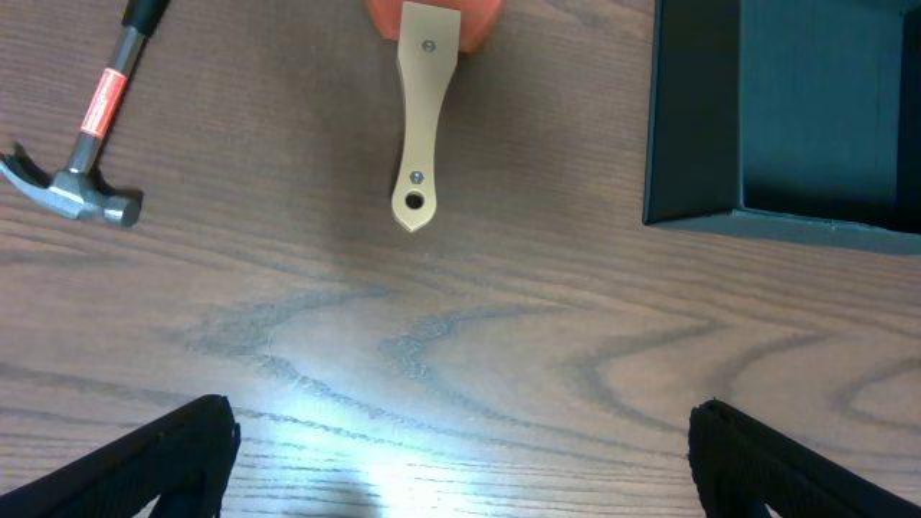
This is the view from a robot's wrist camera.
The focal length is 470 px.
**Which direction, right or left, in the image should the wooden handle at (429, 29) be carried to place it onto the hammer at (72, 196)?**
left

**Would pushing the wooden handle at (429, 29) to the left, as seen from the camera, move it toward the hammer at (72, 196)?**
yes

